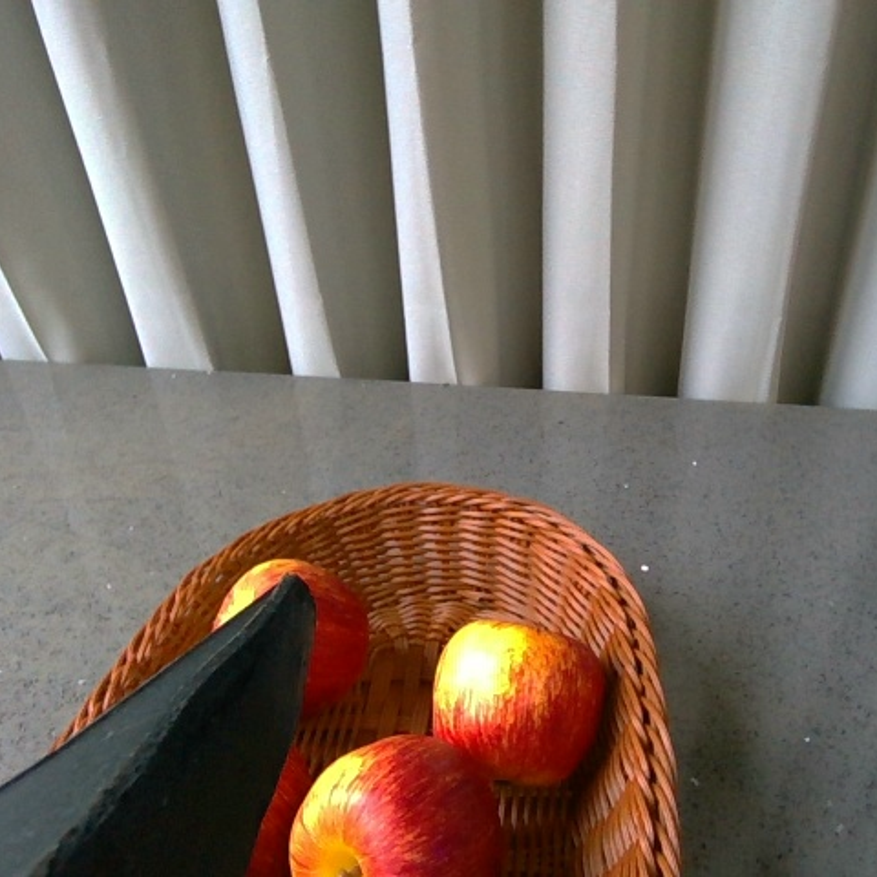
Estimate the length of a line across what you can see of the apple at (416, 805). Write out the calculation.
Physical span ~ 6.8 cm
Edges: (302, 805), (496, 805)
Apparent span = 496 - 302 = 194 px
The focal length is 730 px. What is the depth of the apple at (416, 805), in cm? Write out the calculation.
Distance from the camera = focal length * physical span / apparent span = 730 * 6.8 / 194 = 25.6 cm
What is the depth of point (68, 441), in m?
0.63
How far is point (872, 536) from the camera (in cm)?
50.6
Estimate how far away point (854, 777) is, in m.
0.35
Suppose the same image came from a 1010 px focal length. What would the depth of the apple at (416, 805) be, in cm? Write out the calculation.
Distance from the camera = focal length * physical span / apparent span = 1010 * 6.8 / 194 = 35.4 cm
